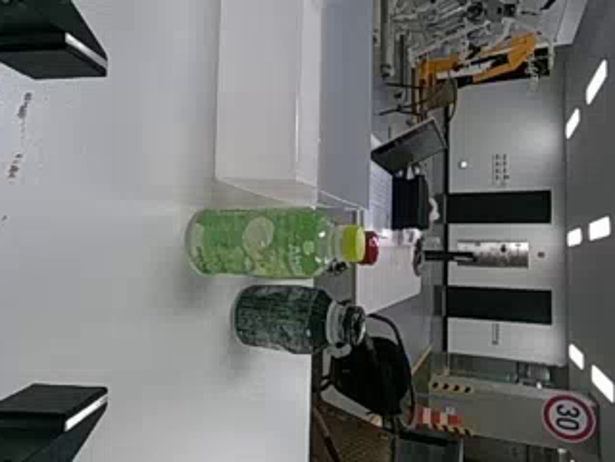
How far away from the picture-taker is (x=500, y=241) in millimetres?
6979

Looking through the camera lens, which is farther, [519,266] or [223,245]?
[519,266]

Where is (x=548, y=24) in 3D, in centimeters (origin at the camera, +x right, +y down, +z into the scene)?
(329.0, -282.2, 560.9)

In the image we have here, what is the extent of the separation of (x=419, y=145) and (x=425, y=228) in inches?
12.86

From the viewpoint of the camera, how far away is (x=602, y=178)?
569.0 centimetres

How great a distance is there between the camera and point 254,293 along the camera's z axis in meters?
0.449

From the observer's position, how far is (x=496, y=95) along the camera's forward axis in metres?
6.873

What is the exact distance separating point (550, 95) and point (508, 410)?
5.034 metres

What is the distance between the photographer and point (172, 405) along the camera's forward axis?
35.8 centimetres

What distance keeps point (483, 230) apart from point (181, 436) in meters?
7.357

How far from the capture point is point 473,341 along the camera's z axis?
7233 mm

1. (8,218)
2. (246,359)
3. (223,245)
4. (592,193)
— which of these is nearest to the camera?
(8,218)

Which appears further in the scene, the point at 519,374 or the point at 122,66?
the point at 519,374

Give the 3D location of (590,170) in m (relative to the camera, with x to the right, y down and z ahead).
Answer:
(4.202, -0.898, 6.108)

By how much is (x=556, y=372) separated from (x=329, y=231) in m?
8.026

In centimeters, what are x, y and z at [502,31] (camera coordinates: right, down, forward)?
(237.7, -242.7, 502.3)

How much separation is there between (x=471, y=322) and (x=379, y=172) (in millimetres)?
6587

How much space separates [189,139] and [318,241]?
0.502ft

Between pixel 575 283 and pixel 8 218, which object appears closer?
pixel 8 218

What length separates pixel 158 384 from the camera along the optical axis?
343 millimetres

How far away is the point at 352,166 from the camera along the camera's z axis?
62.2 cm

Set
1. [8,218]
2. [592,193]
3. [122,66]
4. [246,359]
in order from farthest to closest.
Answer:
[592,193], [246,359], [122,66], [8,218]

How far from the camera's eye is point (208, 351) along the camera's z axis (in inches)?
15.94
